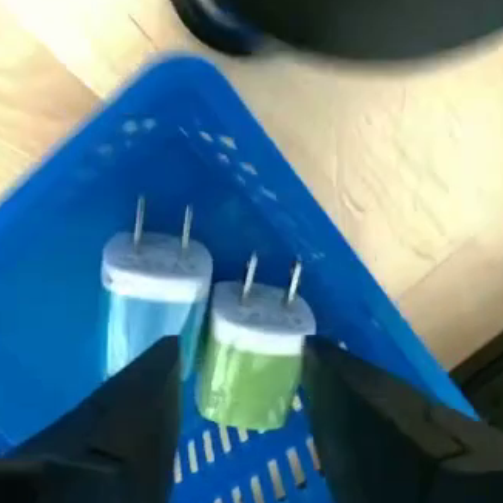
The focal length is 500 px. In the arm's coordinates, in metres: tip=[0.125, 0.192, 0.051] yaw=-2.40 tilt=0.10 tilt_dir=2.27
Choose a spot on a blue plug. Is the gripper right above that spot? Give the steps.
Blue plug: at (148, 304)
Where the gripper would land: (227, 252)
Gap right in the picture ≈ -0.023 m
Gap up in the picture ≈ -0.001 m
Picture right, in the arm's axes = (cos(yaw), sin(yaw)) = (cos(-2.40), sin(-2.40)) = (-0.737, -0.675)
Picture up, in the arm's axes = (-sin(yaw), cos(yaw)) = (0.675, -0.737)
Move = gap right × picture right + gap up × picture up = -0.023 × (-0.737, -0.675) + (-0.001) × (0.675, -0.737) = (0.016, 0.016) m
New position = tip + move = (0.125, 0.192) + (0.016, 0.016) = (0.141, 0.208) m
Distance to move = √(0.016² + 0.016²) = 0.023 m
Lined up (within 0.02 m)? 0.023 ≥ 0.02, so no
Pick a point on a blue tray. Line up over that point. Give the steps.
Blue tray: at (5, 344)
Where the gripper would land: (227, 252)
Gap right in the picture ≈ -0.076 m
Gap up in the picture ≈ -0.035 m
Picture right, in the arm's axes = (cos(yaw), sin(yaw)) = (cos(-2.40), sin(-2.40)) = (-0.737, -0.675)
Picture up, in the arm's axes = (-sin(yaw), cos(yaw)) = (0.675, -0.737)
Move = gap right × picture right + gap up × picture up = -0.076 × (-0.737, -0.675) + (-0.035) × (0.675, -0.737) = (0.032, 0.077) m
New position = tip + move = (0.125, 0.192) + (0.032, 0.077) = (0.157, 0.269) m
Distance to move = √(0.032² + 0.077²) = 0.083 m
Lined up before moving (within 0.02 m)? 0.083 ≥ 0.02, so no
